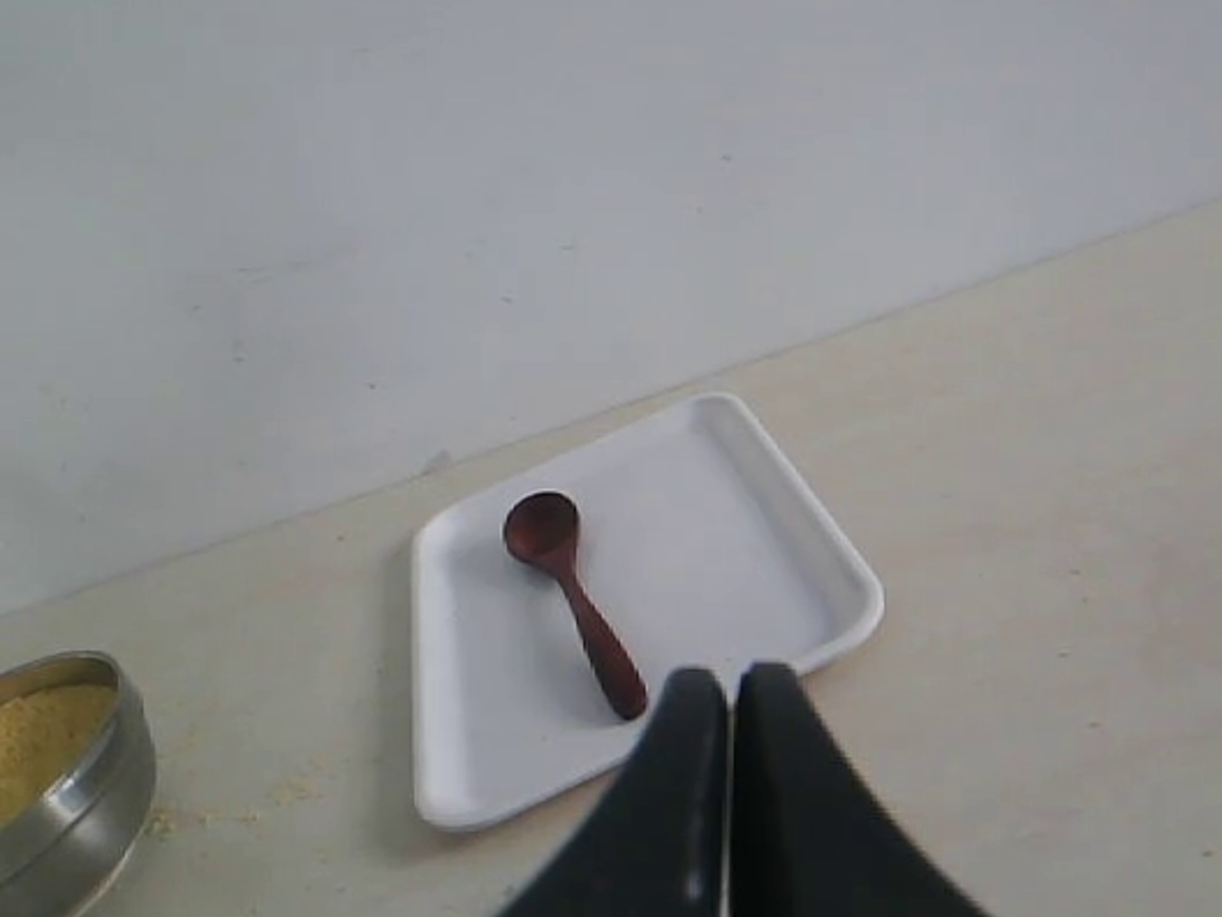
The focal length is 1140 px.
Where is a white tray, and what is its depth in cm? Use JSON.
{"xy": [718, 566], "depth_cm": 51.5}
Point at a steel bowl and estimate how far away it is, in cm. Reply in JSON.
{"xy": [63, 848], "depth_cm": 43.2}
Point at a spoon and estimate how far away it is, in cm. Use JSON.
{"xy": [542, 526], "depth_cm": 57.2}
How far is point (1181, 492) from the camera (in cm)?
45.5
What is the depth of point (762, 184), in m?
0.634
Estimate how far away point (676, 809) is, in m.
0.086
